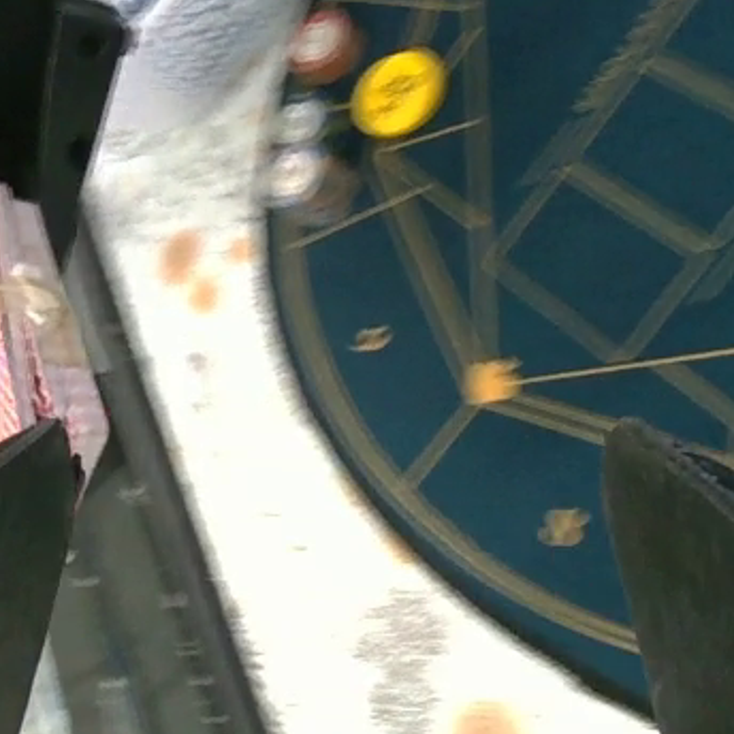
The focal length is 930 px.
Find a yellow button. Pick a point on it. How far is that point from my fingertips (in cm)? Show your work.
Where the fingertips would meet: at (336, 438), depth ≈ 14.9 cm
Yellow button: at (397, 90), depth ≈ 52.7 cm
Ahead = object depth - fingertip depth = 52.7 - 14.9 = 37.8 cm
Right of the fingertips ≈ 3.3 cm
Down from the fingertips ≈ -15.2 cm
Total distance = √(ahead² + right² + down²) = √(37.8² + 3.3² + (-15.2)²) = 40.9 cm
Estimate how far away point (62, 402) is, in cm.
21.1
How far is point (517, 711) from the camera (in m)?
0.411
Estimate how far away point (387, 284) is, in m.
0.506
